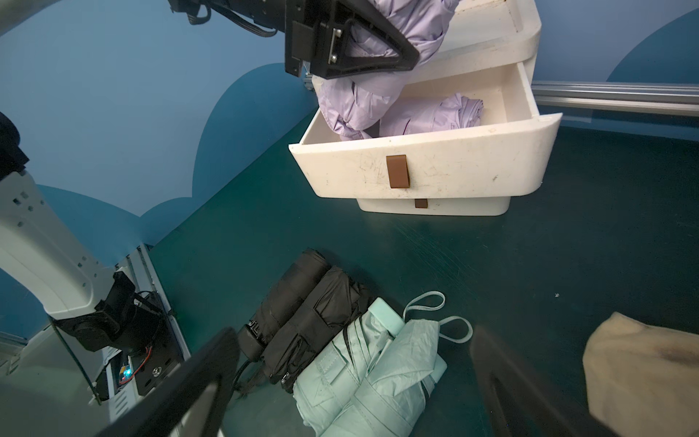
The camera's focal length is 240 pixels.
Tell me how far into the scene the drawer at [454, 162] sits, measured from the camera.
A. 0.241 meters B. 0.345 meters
A
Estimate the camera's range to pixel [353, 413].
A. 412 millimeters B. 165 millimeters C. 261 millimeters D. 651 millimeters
C
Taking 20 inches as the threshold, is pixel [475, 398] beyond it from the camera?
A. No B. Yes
A
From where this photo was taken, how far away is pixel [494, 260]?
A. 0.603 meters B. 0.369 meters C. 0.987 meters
B
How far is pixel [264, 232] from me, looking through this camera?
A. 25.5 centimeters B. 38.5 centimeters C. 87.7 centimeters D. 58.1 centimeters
D
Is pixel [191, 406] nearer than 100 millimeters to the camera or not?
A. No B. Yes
B
